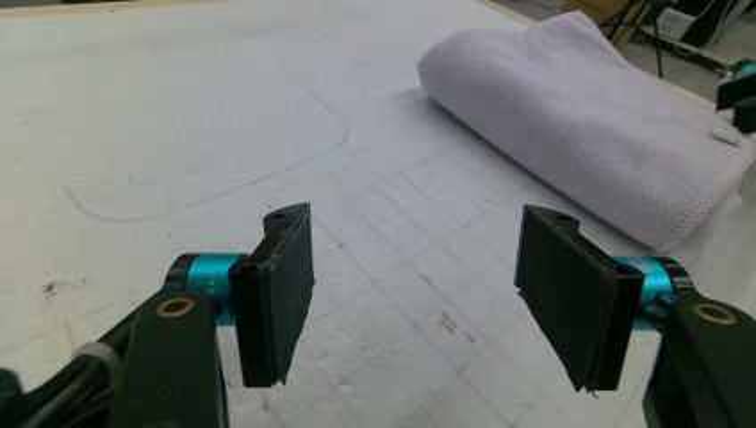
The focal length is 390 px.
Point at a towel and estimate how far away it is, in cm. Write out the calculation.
Position in the image: (591, 116)
Endpoints: (469, 31), (714, 204)
Size in the image = sqrt((714 - 469)^2 + (204 - 31)^2) = 300 px
Physical size: about 16.9 cm
Distance = focal length * physical size / size in the image = 390 * 16.9 / 300 = 22.0 cm
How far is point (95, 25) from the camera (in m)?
0.277
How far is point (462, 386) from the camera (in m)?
0.138
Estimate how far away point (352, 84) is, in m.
0.280
